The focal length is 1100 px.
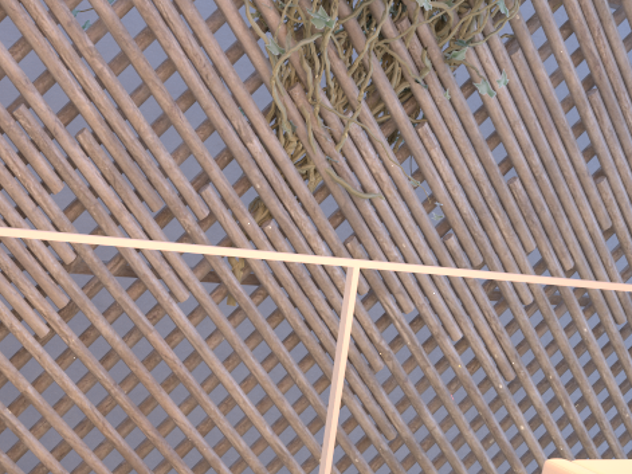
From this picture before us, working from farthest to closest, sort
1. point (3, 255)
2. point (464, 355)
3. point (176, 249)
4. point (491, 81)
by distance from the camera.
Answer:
point (464, 355) > point (491, 81) > point (3, 255) > point (176, 249)

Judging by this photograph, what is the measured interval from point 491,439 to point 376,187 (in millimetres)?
884

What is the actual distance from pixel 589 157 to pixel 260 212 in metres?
1.05

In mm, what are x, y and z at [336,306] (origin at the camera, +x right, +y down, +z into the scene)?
(54, 179, 3021)

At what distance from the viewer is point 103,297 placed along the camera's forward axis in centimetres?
421

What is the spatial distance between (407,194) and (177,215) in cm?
64

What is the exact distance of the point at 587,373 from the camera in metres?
3.56

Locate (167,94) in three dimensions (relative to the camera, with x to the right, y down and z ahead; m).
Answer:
(-0.34, -0.30, 2.74)

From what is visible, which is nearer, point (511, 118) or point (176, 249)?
point (176, 249)

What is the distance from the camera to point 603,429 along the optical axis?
3.55 m

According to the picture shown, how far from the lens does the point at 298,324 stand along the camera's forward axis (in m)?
2.97

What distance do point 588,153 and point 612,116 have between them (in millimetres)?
113

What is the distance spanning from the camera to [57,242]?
8.65 feet

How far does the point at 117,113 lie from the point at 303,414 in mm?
2142

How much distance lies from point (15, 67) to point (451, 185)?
117 cm

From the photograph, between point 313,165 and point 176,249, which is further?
point 313,165

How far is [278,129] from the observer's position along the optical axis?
296 cm

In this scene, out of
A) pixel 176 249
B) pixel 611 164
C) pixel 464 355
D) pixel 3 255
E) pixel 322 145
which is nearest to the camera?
pixel 176 249

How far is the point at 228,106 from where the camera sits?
111 inches

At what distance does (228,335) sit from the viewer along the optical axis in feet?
9.43

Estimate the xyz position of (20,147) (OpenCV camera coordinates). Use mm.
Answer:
(-640, -182, 2588)

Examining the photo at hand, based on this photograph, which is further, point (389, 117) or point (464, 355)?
point (464, 355)

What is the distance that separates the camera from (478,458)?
333 centimetres
